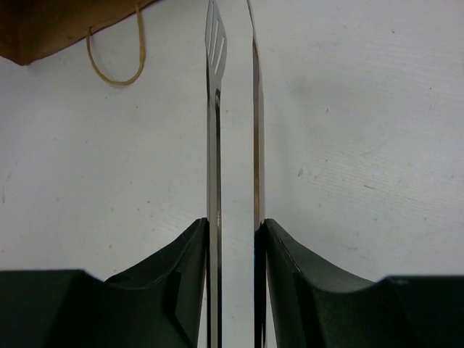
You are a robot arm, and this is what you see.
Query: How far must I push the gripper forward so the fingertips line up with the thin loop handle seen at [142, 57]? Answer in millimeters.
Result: 247 mm
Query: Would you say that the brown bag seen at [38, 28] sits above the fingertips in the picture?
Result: yes
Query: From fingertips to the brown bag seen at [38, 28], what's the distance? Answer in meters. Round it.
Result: 0.43 m
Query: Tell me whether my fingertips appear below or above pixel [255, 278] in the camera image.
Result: above
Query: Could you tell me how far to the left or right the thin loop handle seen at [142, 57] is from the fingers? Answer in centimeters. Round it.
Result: 11 cm to the left
